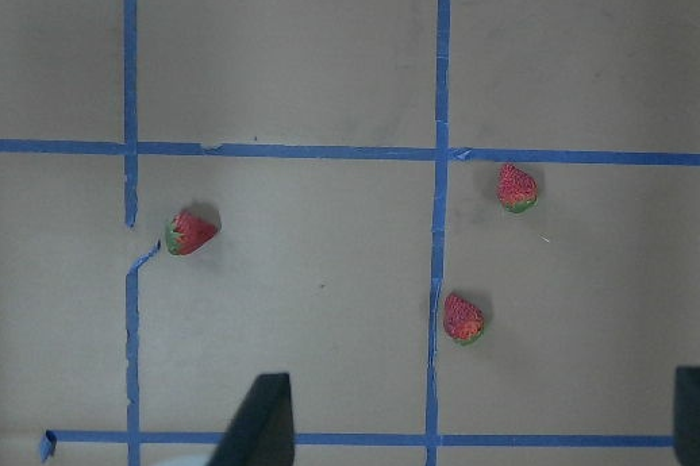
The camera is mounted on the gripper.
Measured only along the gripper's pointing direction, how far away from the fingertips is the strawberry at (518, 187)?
Counting only the direction the gripper points, the strawberry at (518, 187) is ahead of the jaw tips by 32.3 cm.
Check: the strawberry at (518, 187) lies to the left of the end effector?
Nope.
